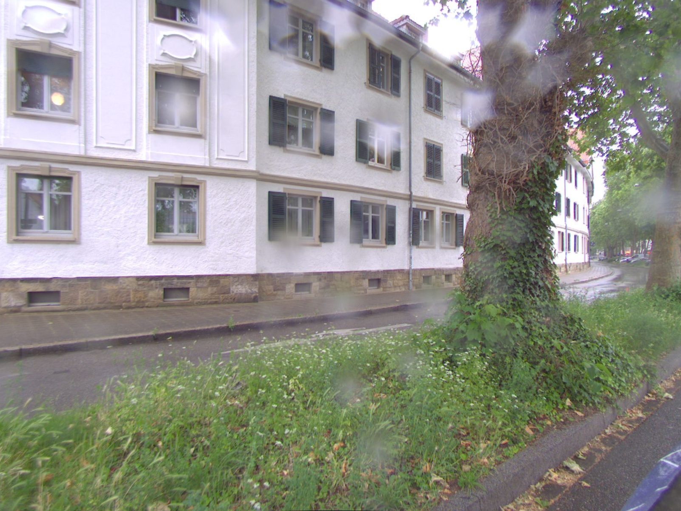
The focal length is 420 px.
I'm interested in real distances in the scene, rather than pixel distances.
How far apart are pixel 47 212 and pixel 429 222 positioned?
47.5ft

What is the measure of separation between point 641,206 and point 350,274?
5310 centimetres

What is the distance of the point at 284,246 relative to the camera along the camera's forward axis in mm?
13685

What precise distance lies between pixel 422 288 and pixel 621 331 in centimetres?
1115

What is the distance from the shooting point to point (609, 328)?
6.44 meters

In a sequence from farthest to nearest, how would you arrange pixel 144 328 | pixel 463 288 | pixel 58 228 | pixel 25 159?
pixel 58 228, pixel 25 159, pixel 144 328, pixel 463 288

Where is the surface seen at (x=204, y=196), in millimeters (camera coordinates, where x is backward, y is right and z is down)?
(-12118, -3909, -1653)

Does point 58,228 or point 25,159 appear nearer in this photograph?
point 25,159

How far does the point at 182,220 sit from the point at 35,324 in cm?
469

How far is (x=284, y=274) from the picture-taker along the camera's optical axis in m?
13.6

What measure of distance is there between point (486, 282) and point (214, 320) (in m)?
6.66

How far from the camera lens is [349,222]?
50.3 ft

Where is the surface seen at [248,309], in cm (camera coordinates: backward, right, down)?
(-1114, -244, 138)

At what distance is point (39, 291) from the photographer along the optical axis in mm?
10579

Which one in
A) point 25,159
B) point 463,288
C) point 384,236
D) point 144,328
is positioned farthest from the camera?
point 384,236

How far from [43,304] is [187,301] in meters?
3.43

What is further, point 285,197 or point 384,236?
point 384,236

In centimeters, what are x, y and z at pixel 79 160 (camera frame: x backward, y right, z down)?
(-1075, -671, -235)

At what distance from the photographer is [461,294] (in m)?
4.48

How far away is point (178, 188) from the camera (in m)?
12.0

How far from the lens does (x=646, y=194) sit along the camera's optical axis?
45193 mm

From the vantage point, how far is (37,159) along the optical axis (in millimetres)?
10379
